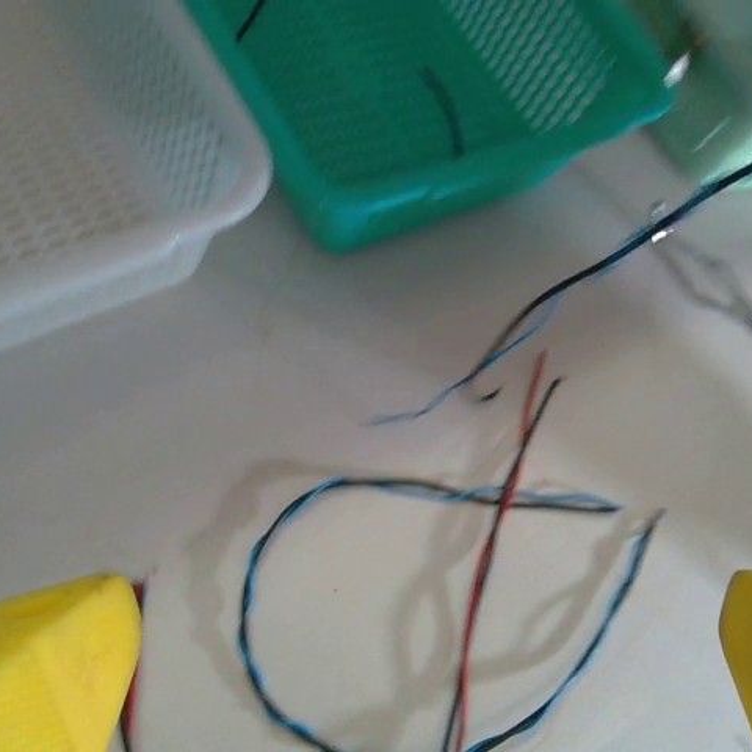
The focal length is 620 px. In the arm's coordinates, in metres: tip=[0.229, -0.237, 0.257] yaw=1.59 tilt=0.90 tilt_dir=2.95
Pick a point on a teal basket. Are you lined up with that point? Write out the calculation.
Teal basket: pixel (406, 113)
Going straight down, the gripper lands at: (304, 640)
Offset right in the image ≈ 0.049 m
Offset up in the image ≈ 0.361 m
Image right, in the arm's axes = (cos(yaw), sin(yaw)) = (cos(1.59), sin(1.59)) = (-0.019, 1.000)
Image up, in the arm's axes = (-sin(yaw), cos(yaw)) = (-1.000, -0.019)
Move = offset right × image right + offset up × image up = 0.049 × (-0.019, 1.000) + 0.361 × (-1.000, -0.019) = (-0.362, 0.042) m
New position = tip + move = (0.229, -0.237) + (-0.362, 0.042) = (-0.133, -0.195) m
Length of the move = √((-0.362)² + 0.042²) = 0.364 m
Lined up (within 0.02 m)? 0.364 ≥ 0.02, so no
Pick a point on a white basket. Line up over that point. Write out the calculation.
White basket: pixel (90, 144)
Going straight down, the gripper lands at: (304, 640)
Offset right in the image ≈ -0.154 m
Offset up in the image ≈ 0.282 m
Image right, in the arm's axes = (cos(yaw), sin(yaw)) = (cos(1.59), sin(1.59)) = (-0.019, 1.000)
Image up, in the arm's axes = (-sin(yaw), cos(yaw)) = (-1.000, -0.019)
Move = offset right × image right + offset up × image up = -0.154 × (-0.019, 1.000) + 0.282 × (-1.000, -0.019) = (-0.279, -0.159) m
New position = tip + move = (0.229, -0.237) + (-0.279, -0.159) = (-0.050, -0.396) m
Length of the move = √((-0.279)² + (-0.159)²) = 0.321 m
Lined up to begin with (within 0.02 m)? 0.321 ≥ 0.02, so no
